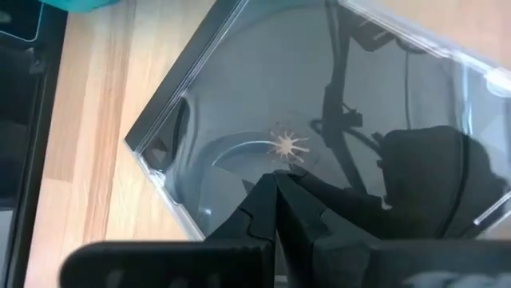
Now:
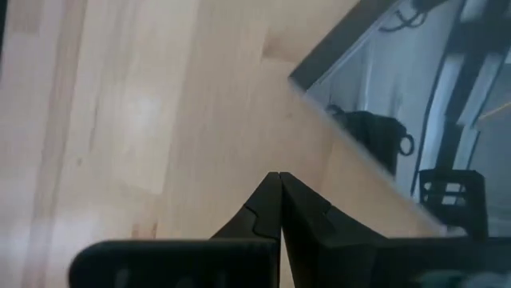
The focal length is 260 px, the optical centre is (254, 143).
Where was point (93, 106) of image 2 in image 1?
hidden
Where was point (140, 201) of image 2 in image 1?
out of view
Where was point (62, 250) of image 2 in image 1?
out of view
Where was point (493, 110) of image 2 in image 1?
out of view
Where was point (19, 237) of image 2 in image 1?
out of view
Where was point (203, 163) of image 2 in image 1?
out of view
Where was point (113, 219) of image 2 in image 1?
out of view
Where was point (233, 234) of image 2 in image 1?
on the gripper
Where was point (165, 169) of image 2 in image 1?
out of view
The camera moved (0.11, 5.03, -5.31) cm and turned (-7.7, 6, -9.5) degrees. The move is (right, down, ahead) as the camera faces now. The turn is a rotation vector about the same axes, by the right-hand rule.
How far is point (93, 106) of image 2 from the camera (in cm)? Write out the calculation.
Match in image 1: hidden, so can't triangulate
Depth ≈ 17.8 cm
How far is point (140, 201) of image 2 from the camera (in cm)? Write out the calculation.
Match in image 1: out of view, so can't triangulate
Depth ≈ 16.3 cm
